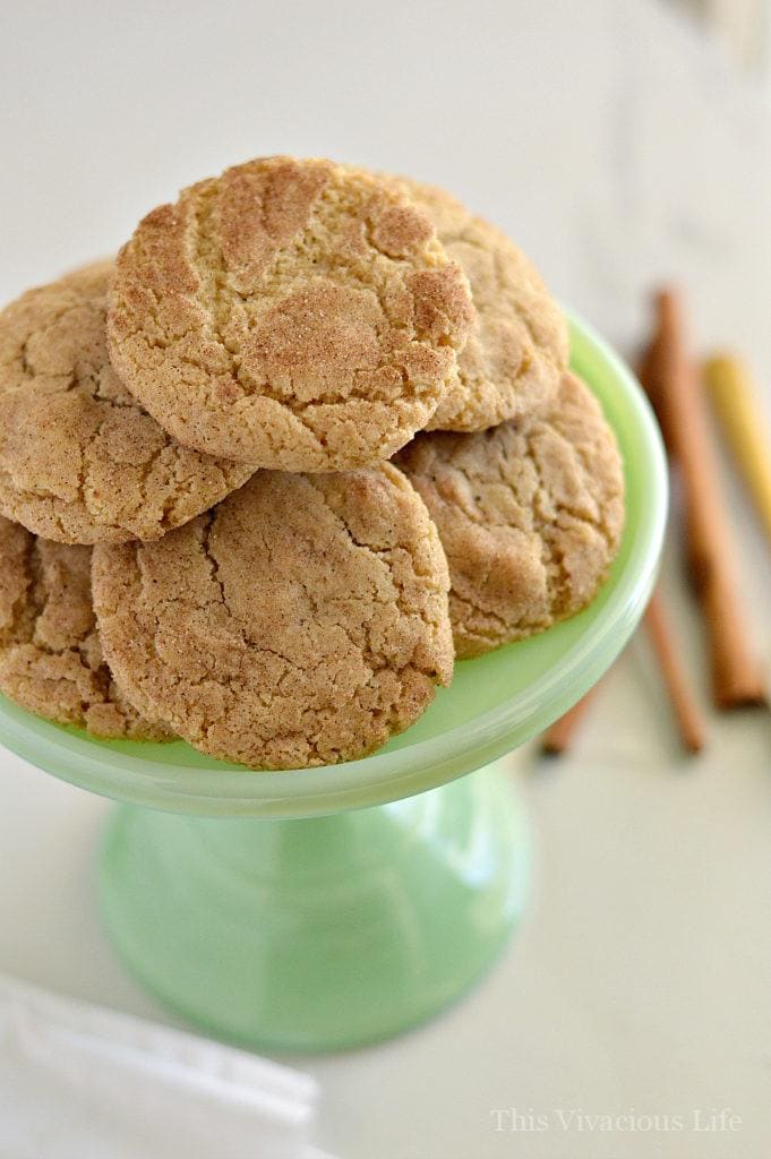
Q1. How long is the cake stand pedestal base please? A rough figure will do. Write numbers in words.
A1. ninety-nine millimetres

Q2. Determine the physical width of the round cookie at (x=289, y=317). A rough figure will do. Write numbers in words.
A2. sixty-seven millimetres

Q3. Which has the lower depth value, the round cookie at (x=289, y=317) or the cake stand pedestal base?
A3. the round cookie

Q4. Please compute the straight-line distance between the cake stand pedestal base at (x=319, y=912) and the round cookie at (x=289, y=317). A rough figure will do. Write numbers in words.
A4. one hundred sixty-six millimetres

